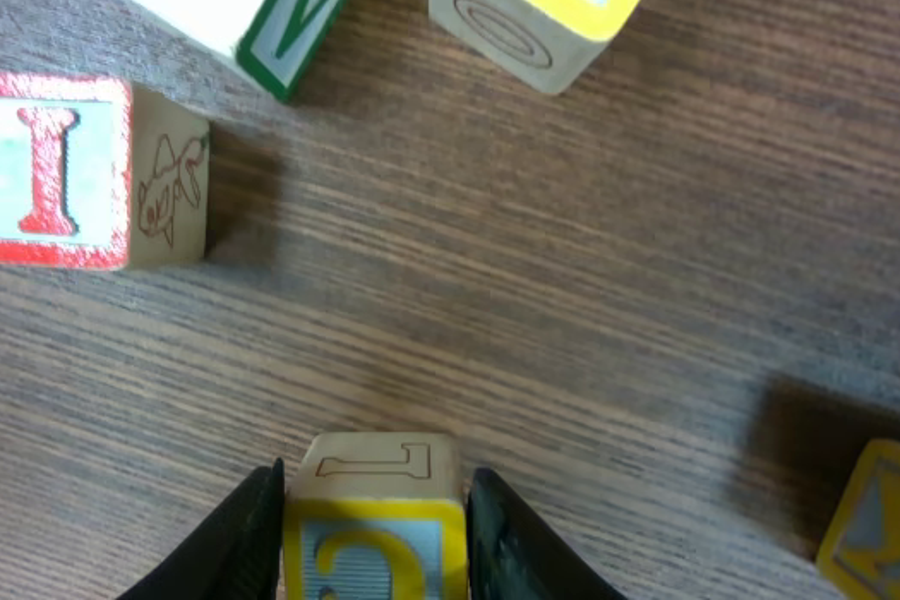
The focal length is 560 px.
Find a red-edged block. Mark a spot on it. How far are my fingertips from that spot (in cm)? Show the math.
Where the fingertips would meet: pixel (374, 493), depth ≈ 9.5 cm
Red-edged block: pixel (81, 151), depth ≈ 8.6 cm
Ahead = object depth − fingertip depth = 8.6 − 9.5 = -0.9 cm
Right of the fingertips ≈ -4.5 cm
Down from the fingertips ≈ -5.6 cm
Straight-line distance = √(ahead² + right² + down²) = √((-0.9)² + (-4.5)² + (-5.6)²) = 7.2 cm
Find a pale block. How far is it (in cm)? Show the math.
Position in the image: (374, 499)
Edges: (285, 516), (463, 516)
Size in the image = 463 − 285 = 178 px
Real size ≈ 2.7 cm
Distance from the camera = focal length × real size ÷ size in the image = 560 × 2.7 ÷ 178 = 8.5 cm
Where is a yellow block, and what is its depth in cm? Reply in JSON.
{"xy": [873, 554], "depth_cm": 10.0}
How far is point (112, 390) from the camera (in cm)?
12.2
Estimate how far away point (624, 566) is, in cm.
11.6
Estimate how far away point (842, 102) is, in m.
0.104
